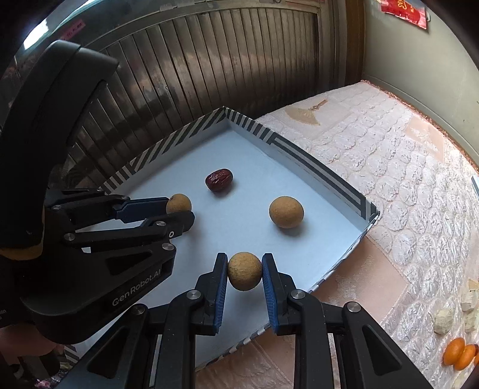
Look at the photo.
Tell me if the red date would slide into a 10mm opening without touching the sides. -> nope
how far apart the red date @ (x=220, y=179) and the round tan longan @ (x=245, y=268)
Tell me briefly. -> approx 97mm
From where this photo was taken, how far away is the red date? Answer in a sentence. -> It's roughly 177mm from the lens.
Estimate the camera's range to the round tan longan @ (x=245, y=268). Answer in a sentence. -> I'd say 110mm.
